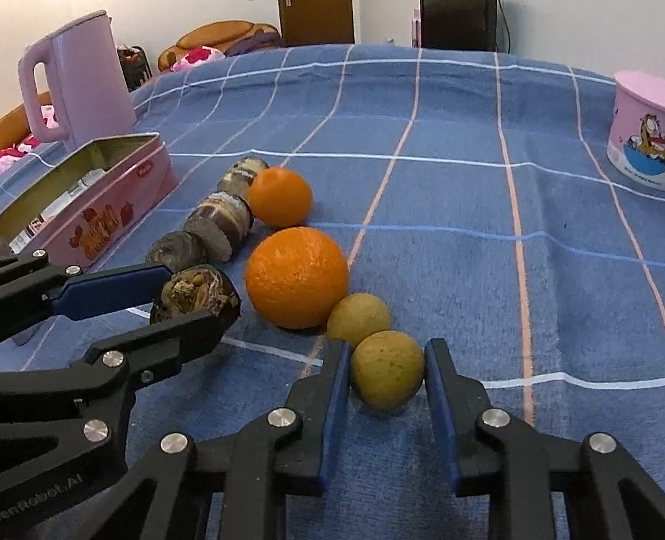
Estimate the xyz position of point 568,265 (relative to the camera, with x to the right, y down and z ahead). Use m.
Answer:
(0.125, -0.001, 0.161)

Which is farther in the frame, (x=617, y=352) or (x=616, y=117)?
(x=616, y=117)

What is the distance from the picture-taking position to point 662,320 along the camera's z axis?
0.406ft

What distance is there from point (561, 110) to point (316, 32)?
4324 millimetres

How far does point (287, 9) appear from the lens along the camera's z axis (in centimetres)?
338.7

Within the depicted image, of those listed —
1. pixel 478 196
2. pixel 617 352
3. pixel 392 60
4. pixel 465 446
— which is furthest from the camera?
pixel 392 60

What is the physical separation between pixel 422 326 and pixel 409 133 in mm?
214

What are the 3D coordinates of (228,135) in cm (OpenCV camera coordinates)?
(-11.6, -14.3, 36.0)

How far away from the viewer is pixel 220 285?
0.15 metres

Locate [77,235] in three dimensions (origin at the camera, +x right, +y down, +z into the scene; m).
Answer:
(-0.184, -0.022, 0.208)

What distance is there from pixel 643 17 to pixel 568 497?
4.002 ft

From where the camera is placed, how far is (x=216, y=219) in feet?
0.62

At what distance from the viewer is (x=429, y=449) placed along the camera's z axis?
112 millimetres

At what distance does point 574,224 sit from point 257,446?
0.21m

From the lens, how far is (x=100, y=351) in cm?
9.5

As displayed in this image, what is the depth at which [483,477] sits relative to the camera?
0.06m

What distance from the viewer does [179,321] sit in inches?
4.67

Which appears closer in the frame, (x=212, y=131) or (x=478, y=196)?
(x=478, y=196)

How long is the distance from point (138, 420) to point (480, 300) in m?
0.17

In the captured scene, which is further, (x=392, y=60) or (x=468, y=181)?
(x=392, y=60)

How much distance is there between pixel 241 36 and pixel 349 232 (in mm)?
3938

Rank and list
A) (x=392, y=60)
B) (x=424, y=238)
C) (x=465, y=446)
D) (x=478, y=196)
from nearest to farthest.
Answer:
(x=465, y=446) < (x=424, y=238) < (x=478, y=196) < (x=392, y=60)

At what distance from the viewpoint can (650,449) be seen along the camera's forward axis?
83 millimetres
